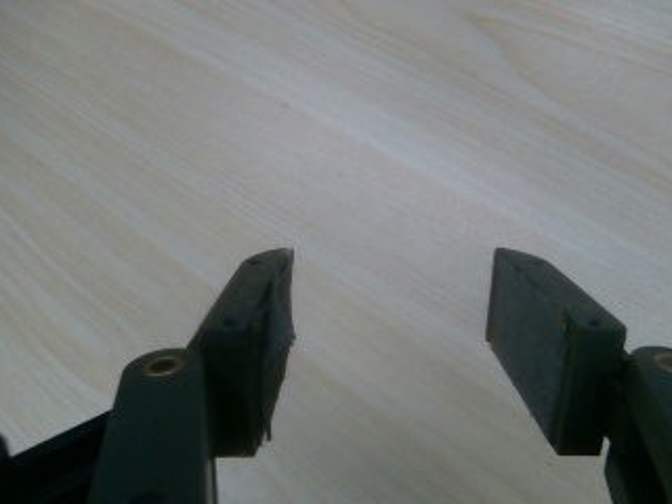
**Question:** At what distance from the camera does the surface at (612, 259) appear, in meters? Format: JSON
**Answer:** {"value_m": 0.148}

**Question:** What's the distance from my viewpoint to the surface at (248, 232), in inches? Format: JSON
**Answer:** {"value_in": 7.2}

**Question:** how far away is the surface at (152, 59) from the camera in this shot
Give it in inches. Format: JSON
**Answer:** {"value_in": 8.7}

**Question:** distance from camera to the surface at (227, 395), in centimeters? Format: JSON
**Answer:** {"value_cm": 7.3}

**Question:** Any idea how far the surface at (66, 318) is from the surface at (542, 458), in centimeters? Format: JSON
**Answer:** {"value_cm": 19.0}

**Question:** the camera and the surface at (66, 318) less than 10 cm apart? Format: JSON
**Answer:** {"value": false}

